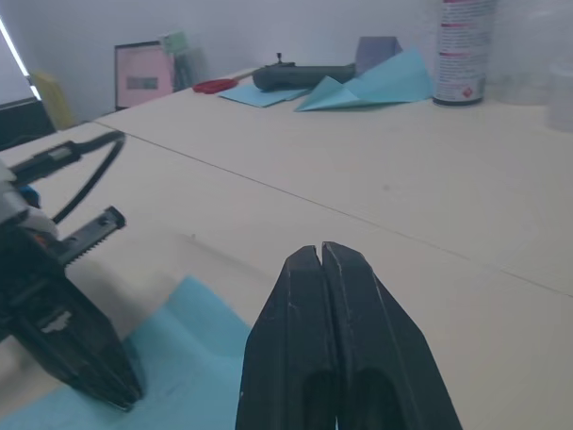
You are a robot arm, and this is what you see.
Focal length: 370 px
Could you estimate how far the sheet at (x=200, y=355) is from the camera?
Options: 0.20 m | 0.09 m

0.20 m

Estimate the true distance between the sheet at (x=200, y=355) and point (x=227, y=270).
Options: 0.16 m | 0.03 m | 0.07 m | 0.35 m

0.07 m

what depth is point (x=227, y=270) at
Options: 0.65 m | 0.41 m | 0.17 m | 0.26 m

0.26 m

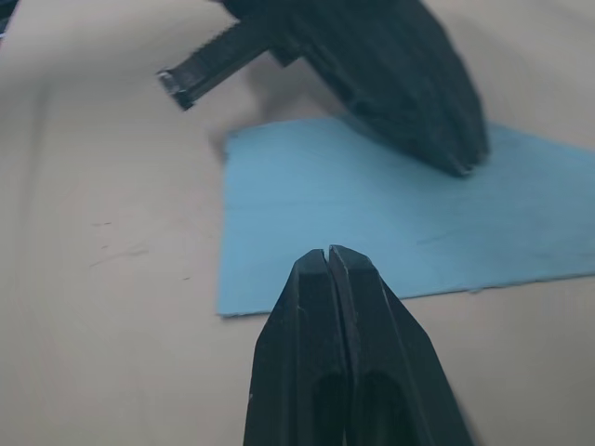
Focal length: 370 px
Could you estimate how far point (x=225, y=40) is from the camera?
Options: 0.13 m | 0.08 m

0.13 m

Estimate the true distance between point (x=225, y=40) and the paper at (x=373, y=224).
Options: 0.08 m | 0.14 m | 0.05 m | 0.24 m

0.08 m

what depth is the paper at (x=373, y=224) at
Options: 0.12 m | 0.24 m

0.12 m

